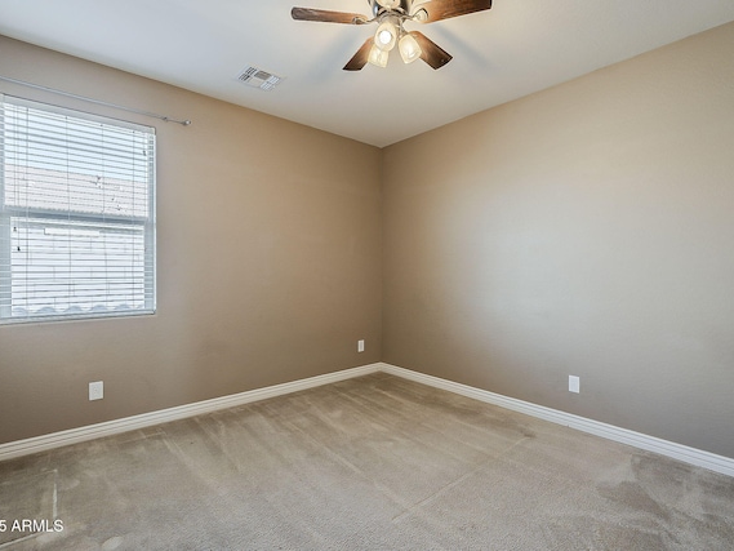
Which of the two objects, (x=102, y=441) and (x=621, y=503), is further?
(x=102, y=441)

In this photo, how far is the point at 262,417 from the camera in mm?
3024

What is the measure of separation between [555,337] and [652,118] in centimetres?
166

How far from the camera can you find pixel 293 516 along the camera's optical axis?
181 centimetres

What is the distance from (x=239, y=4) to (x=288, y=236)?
6.32ft

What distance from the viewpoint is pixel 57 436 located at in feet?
8.38

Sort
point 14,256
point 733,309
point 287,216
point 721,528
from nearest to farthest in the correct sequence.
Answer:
point 721,528, point 733,309, point 14,256, point 287,216

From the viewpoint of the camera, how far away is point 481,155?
3.34 m

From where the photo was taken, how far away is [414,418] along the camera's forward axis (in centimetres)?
296

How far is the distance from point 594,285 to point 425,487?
1.85 m

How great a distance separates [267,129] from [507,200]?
228 cm

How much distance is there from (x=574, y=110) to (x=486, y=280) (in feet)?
4.95

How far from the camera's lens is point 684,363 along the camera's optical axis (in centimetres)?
225

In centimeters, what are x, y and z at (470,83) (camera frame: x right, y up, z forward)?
(80, 149, 281)

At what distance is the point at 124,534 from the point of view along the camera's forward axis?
67.3 inches

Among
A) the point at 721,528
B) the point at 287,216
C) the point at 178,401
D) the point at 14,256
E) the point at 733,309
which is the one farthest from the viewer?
the point at 287,216

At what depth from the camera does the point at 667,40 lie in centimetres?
224

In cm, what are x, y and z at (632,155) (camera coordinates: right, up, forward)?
(183, 82, 245)

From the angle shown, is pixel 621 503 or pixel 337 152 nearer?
pixel 621 503

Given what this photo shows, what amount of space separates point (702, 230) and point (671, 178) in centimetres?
38

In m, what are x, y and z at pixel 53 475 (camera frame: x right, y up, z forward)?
(-1.80, -1.15, 2.21)

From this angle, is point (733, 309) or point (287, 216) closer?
point (733, 309)

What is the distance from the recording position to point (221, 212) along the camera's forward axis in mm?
3218
